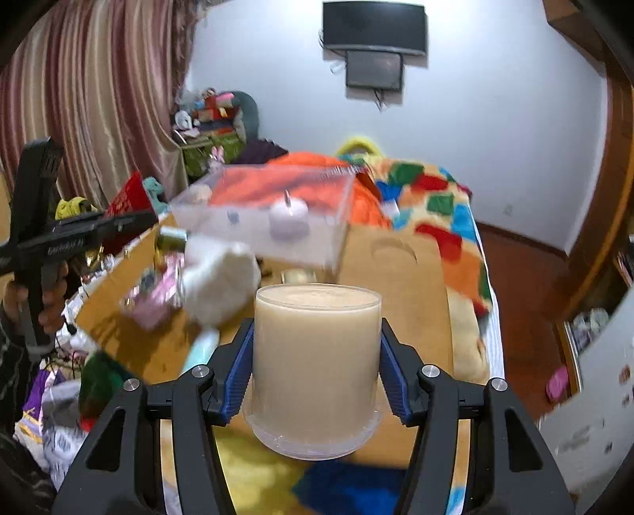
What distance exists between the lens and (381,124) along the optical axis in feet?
5.124

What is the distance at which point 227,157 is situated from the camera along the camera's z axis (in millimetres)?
1722

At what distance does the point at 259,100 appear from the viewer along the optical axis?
170.2 cm

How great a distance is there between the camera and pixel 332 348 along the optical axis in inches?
3.09

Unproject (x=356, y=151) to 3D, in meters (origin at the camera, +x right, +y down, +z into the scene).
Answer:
(0.342, -0.869, 1.751)

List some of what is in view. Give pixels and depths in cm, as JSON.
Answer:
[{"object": "beige candle jar", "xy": [317, 356], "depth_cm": 7.8}]

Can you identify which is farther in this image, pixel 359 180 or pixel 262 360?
pixel 359 180

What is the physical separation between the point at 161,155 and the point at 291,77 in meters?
1.231

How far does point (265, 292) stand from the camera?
3.85 inches

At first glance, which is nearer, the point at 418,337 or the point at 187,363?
the point at 187,363

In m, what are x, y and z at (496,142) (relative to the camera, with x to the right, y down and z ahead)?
(1.372, -0.894, 1.268)

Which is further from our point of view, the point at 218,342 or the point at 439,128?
the point at 439,128

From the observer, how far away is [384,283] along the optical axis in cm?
30.4

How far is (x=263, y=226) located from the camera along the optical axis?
0.299 meters

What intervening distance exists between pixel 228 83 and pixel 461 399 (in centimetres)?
242.5

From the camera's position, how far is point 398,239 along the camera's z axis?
0.374 meters

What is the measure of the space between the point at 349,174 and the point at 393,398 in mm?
359

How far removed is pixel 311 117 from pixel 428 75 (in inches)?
38.13
